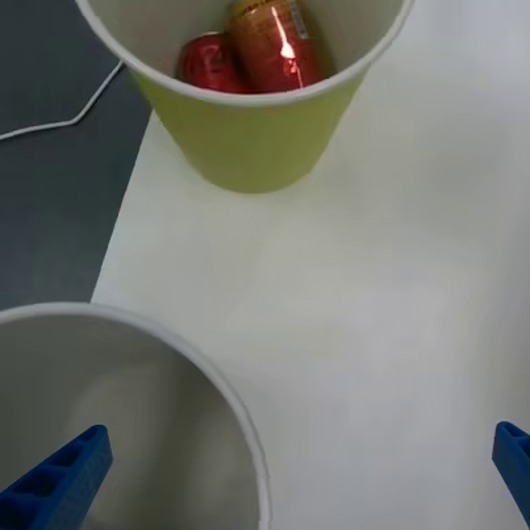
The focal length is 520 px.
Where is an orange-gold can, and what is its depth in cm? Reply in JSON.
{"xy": [272, 41], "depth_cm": 42.3}
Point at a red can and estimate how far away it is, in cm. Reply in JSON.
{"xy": [209, 65], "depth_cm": 44.1}
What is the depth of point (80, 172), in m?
1.29
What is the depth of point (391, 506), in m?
0.48
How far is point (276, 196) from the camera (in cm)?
51.7
